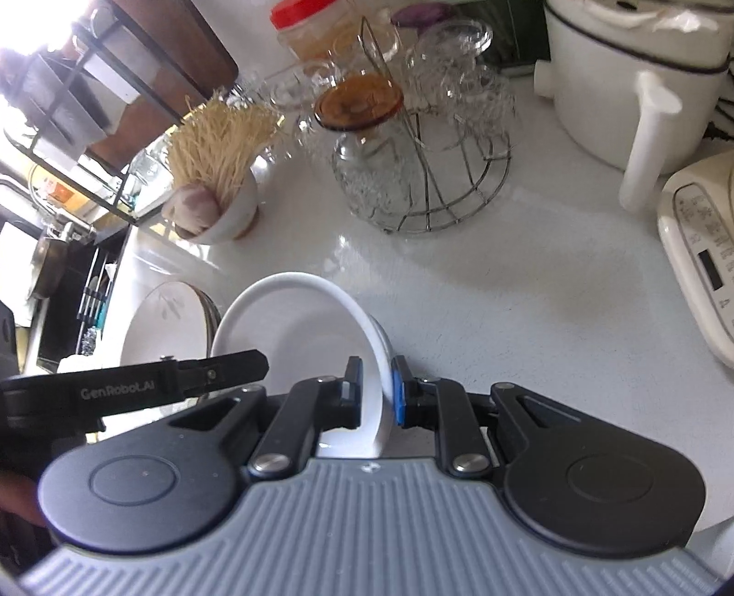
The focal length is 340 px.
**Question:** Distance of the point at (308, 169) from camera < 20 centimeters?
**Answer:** Nope

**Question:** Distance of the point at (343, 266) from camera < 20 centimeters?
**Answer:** Nope

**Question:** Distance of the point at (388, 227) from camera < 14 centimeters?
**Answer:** Nope

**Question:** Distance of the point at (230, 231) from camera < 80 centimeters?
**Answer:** Yep

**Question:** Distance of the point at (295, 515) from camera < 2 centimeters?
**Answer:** Nope

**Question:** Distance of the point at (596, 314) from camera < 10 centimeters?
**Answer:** Nope

